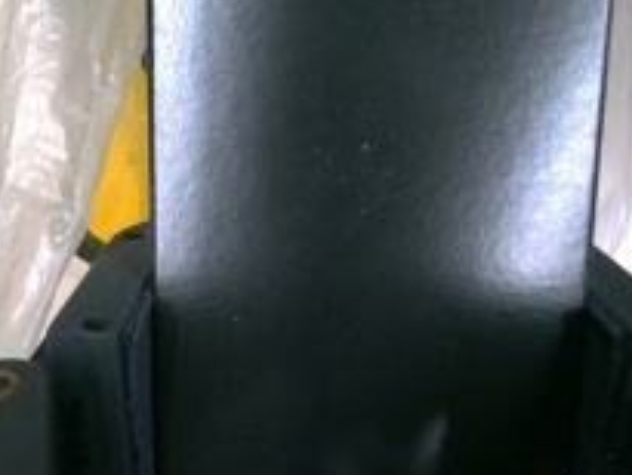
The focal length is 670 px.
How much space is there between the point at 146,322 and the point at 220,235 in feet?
0.048

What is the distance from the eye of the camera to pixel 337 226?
3.34 inches

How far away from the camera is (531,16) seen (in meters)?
0.083

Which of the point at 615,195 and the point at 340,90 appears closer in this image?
the point at 340,90

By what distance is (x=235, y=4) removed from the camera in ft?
0.271

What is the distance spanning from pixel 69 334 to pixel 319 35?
0.046 meters

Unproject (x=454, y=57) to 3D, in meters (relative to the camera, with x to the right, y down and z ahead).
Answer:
(0.017, -0.022, 0.083)

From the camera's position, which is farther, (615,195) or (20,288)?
(615,195)

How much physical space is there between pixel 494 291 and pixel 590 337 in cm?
1.4

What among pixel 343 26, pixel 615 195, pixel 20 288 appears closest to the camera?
pixel 343 26

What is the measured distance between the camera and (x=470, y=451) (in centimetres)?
8.7

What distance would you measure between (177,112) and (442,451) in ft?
0.182

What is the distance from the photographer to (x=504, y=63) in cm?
8.3

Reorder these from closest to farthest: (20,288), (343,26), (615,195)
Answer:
(343,26) → (20,288) → (615,195)

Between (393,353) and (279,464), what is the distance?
21 millimetres

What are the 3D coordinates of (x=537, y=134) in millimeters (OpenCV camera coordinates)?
(27, -13, 84)

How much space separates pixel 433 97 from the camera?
0.084 metres

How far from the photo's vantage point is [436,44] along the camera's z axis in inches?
3.27

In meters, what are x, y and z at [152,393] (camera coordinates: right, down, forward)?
(-0.022, 0.021, 0.087)

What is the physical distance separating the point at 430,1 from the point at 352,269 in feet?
0.111

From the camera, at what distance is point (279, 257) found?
3.35 inches

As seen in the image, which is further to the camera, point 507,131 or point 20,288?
point 20,288

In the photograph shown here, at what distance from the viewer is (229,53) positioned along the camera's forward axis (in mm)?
83
